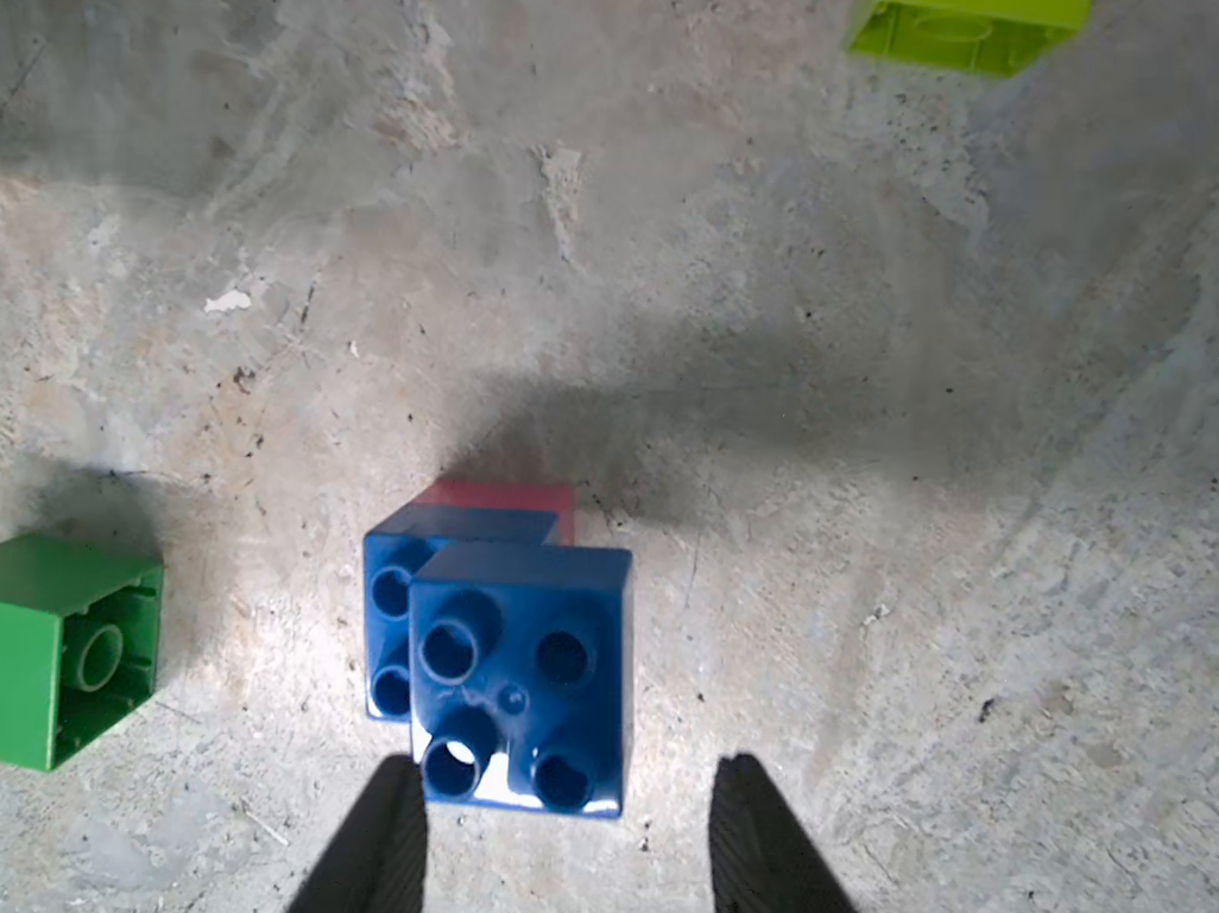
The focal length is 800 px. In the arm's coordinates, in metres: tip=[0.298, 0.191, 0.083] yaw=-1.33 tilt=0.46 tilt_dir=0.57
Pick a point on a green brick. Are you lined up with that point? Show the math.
Green brick: at (33, 616)
Spot straight below the gripper: (579, 711)
Gap right in the image ≈ -0.115 m
Gap up in the image ≈ -0.003 m
Image right, in the arm's axes = (cos(yaw), sin(yaw)) = (cos(-1.33), sin(-1.33)) = (0.238, -0.971)
Image up, in the arm's axes = (-sin(yaw), cos(yaw)) = (0.971, 0.238)
Move = gap right × image right + gap up × image up = -0.115 × (0.238, -0.971) + (-0.003) × (0.971, 0.238) = (-0.030, 0.111) m
New position = tip + move = (0.298, 0.191) + (-0.030, 0.111) = (0.268, 0.302) m
Distance to move = √((-0.030)² + 0.111²) = 0.115 m
Lined up (within 0.02 m)? 0.115 ≥ 0.02, so no
